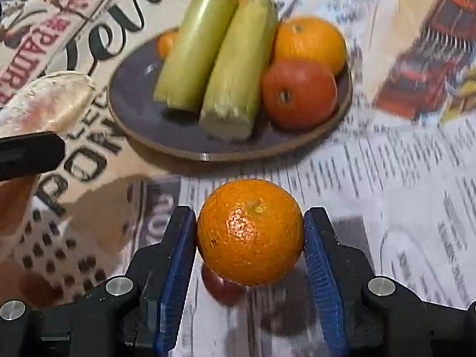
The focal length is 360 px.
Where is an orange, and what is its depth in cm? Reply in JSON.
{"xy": [248, 222], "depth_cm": 10.8}
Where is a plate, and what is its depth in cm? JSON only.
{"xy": [173, 132], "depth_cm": 25.3}
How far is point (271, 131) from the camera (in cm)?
24.4
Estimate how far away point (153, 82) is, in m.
0.300
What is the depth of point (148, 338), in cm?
6.6
